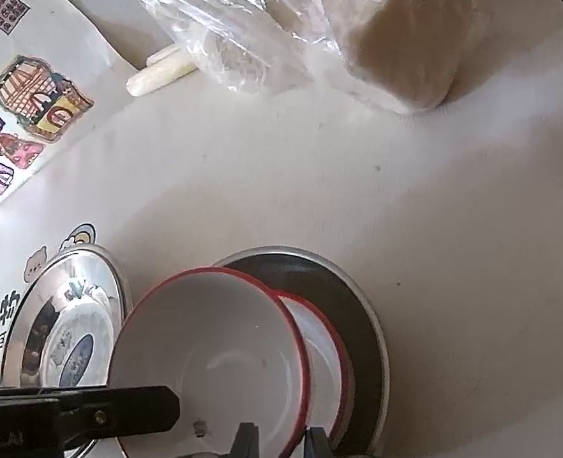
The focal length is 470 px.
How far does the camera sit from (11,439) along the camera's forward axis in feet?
0.34

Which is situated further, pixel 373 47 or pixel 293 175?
pixel 293 175

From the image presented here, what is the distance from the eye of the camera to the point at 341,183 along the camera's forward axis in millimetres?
278

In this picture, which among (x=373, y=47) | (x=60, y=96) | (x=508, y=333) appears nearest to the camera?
(x=508, y=333)

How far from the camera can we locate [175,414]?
153 millimetres

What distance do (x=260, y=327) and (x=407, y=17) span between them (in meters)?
0.17

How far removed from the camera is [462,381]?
19.4cm

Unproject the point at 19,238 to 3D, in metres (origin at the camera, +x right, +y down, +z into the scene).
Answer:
(-0.290, -0.001, 0.467)

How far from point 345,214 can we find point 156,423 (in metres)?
0.16

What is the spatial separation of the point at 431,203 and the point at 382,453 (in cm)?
13.0

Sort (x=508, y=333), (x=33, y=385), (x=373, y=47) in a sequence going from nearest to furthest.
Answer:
1. (x=508, y=333)
2. (x=373, y=47)
3. (x=33, y=385)

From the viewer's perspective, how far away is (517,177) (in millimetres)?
222

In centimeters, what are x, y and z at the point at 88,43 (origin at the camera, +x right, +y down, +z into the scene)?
(-17.7, -18.3, 39.4)

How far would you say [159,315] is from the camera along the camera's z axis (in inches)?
6.72

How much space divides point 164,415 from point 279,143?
0.697ft

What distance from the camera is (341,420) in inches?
5.60

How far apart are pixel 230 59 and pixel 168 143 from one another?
10.3 cm

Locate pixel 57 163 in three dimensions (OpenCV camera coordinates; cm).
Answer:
(-24.8, -8.2, 48.4)

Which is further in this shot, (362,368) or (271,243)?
(271,243)

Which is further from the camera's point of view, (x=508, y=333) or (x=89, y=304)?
(x=89, y=304)

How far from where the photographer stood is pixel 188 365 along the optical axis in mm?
172

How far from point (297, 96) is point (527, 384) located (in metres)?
0.24

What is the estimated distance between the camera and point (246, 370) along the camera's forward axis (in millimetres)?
162
